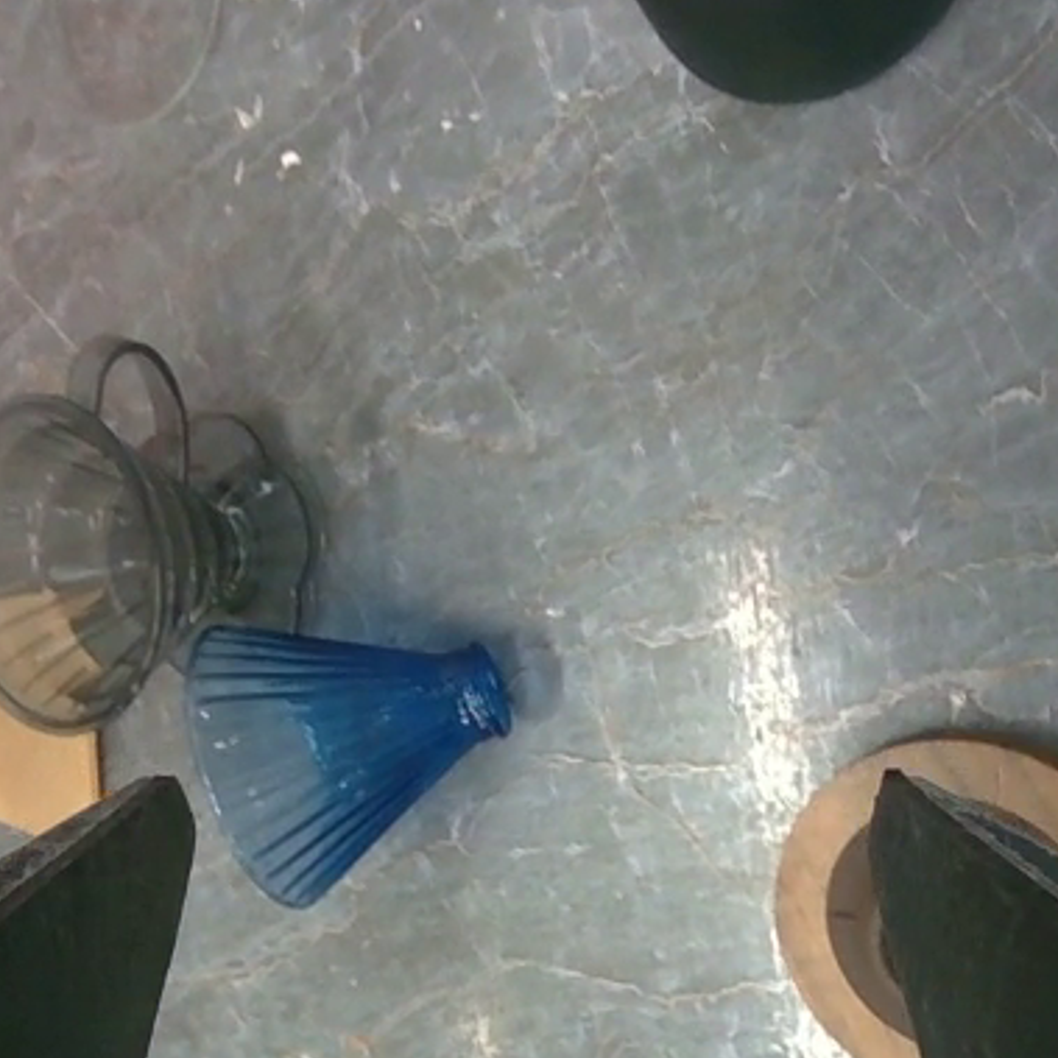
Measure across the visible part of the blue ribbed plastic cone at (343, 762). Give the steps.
Real size ≈ 7.4 cm
Opposite edges: (334, 886), (352, 647)
Size in the image = √((352 − 334)² + (886 − 647)²) = 240 px
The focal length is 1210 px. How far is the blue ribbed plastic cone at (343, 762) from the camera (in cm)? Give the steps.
Distance from the camera = focal length × real size / size in the image = 1210 × 7.4 / 240 = 37.3 cm
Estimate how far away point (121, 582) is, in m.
0.43
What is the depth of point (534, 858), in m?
0.39
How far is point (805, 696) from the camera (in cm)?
33.7
